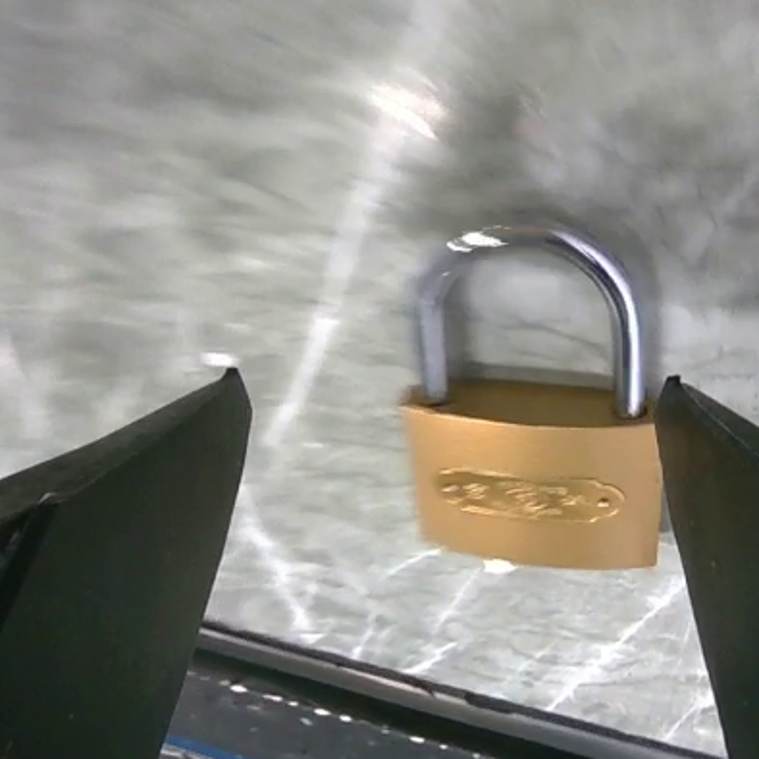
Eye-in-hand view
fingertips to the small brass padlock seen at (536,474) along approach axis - 8 millimeters
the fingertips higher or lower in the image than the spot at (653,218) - Lower
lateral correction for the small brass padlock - Right: 20 millimeters
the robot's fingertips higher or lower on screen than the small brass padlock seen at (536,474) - Higher
